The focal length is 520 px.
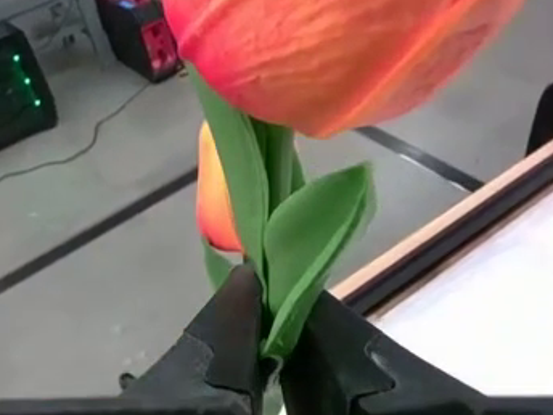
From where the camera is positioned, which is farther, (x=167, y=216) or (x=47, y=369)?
(x=167, y=216)

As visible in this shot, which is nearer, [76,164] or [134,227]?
[134,227]

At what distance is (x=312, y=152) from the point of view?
2.073 meters

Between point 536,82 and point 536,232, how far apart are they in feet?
6.362

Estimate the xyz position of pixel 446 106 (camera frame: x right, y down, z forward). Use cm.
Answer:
(67.9, -40.8, 218.7)

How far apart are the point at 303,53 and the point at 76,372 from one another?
1583 mm

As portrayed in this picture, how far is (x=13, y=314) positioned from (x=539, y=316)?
161.4 centimetres

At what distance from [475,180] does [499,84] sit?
631 mm

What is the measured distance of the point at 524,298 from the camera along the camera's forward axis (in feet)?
1.593

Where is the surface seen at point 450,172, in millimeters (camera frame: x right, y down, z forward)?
(606, -122, 1902)

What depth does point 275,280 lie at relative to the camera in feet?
0.297

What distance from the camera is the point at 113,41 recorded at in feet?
8.927

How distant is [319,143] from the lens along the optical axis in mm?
2103

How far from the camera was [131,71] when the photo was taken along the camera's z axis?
9.085 feet

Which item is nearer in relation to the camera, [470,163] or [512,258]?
[512,258]

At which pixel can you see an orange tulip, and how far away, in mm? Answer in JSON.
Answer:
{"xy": [360, 5], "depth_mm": 68}

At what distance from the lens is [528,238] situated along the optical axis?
0.536 metres

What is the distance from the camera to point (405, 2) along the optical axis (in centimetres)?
6.8
